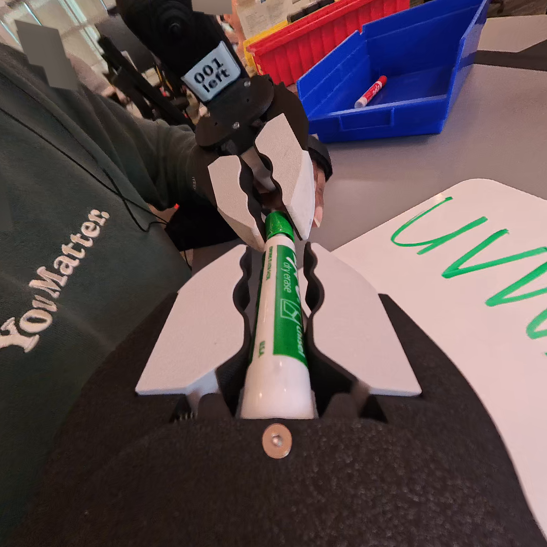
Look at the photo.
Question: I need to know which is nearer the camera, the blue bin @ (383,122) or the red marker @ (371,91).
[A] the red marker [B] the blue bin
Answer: [B]

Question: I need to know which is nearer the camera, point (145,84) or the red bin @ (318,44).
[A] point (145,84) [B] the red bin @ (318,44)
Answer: [B]

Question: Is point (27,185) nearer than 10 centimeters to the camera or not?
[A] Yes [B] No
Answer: [B]

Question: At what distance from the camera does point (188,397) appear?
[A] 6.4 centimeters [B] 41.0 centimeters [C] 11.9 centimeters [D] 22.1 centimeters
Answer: [A]

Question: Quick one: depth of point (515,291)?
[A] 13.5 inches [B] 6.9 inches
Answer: [B]

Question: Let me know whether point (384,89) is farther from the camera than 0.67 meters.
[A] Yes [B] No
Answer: [B]

